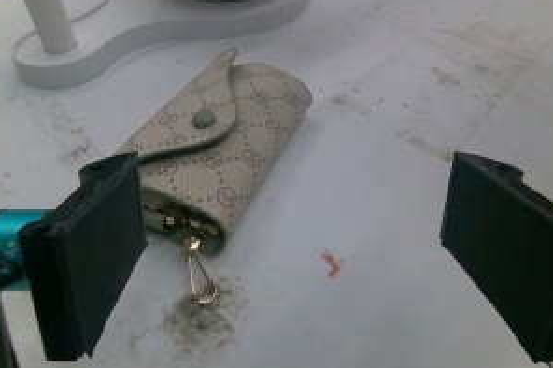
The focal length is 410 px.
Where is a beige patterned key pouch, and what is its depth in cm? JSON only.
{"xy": [210, 144], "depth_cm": 17.4}
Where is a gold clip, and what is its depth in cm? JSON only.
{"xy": [193, 241], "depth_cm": 16.4}
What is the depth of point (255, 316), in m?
0.150
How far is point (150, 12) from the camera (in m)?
0.290
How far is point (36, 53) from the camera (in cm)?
25.2
